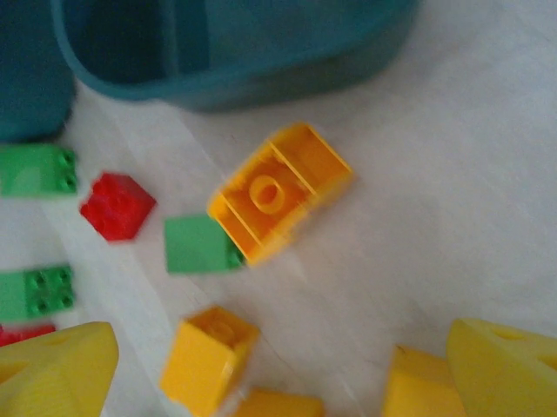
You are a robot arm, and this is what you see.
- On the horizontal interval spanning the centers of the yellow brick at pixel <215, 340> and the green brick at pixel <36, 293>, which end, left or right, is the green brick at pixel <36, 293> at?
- left
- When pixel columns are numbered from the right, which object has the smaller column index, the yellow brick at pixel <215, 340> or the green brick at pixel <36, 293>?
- the yellow brick
